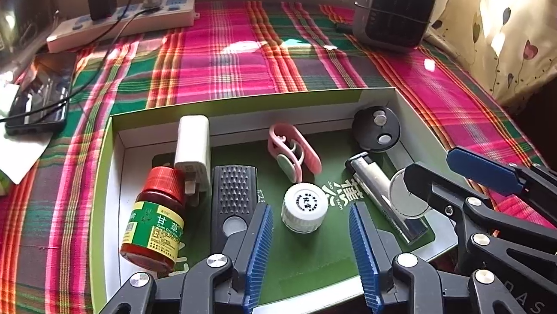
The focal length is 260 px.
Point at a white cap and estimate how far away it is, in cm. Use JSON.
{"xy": [304, 206], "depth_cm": 15.3}
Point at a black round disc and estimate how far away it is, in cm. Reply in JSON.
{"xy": [377, 128], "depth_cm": 21.7}
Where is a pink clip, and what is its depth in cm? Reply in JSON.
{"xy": [295, 150], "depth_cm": 18.9}
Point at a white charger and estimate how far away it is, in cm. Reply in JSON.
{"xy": [193, 146], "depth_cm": 14.8}
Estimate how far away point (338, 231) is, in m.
0.165
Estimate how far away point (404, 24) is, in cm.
34.5
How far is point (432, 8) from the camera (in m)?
0.330
